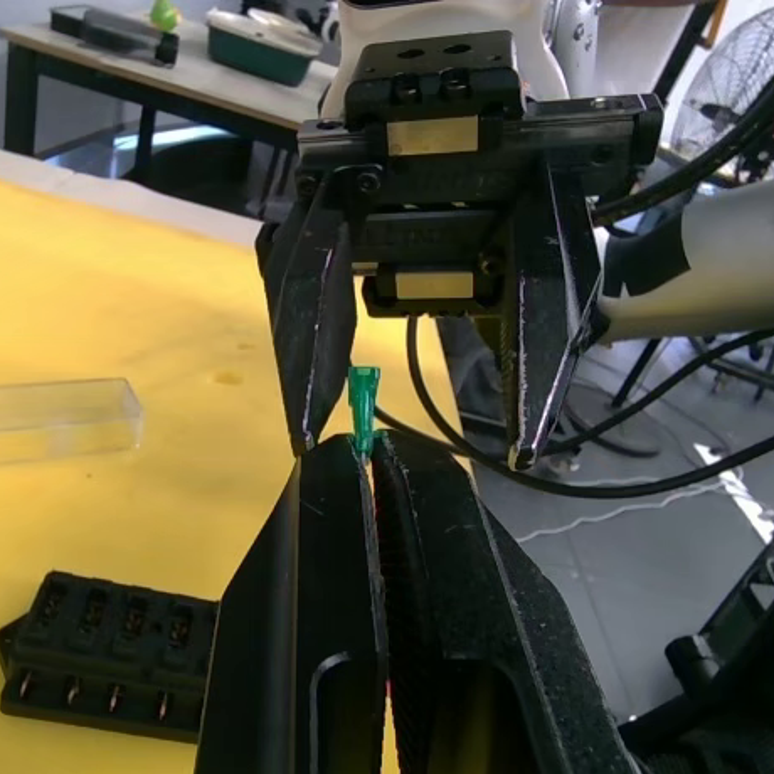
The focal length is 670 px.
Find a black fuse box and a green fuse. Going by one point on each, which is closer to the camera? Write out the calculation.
Black fuse box: at (105, 655), depth ≈ 22.3 cm
Green fuse: at (362, 377), depth ≈ 10.3 cm
Depths: 10.3 < 22.3
Closer to the camera: green fuse
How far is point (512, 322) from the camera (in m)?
0.118
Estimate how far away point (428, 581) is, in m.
0.064
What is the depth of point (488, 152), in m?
0.145
